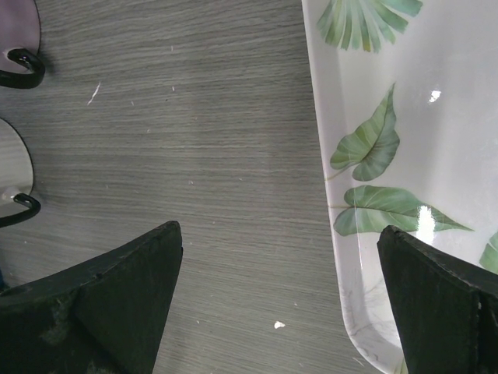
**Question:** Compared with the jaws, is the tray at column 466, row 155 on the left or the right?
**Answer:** right

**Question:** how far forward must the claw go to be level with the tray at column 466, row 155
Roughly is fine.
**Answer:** 4cm

